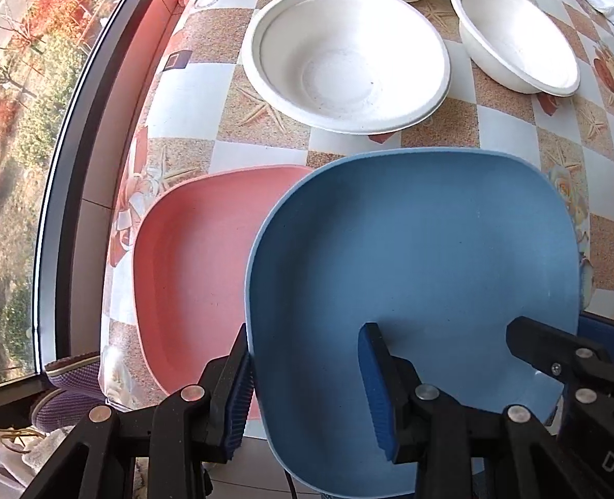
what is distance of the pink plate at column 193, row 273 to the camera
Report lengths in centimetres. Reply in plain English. The camera is separated from the pink plate at column 193, row 273 by 18.8 centimetres.
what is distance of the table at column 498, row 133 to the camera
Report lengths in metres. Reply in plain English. The table at column 498, row 133 sits 0.200 metres from the camera.
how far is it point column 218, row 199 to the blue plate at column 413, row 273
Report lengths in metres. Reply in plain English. The vector from point column 218, row 199 to the blue plate at column 413, row 273 has a length of 0.120 metres.
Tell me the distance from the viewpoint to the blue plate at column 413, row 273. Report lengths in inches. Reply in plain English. Seen from the camera, the blue plate at column 413, row 273 lies at a depth of 4.8 inches.
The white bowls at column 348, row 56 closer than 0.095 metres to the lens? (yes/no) no
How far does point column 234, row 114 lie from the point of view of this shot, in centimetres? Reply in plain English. Point column 234, row 114 appears at a camera distance of 20.1 centimetres.
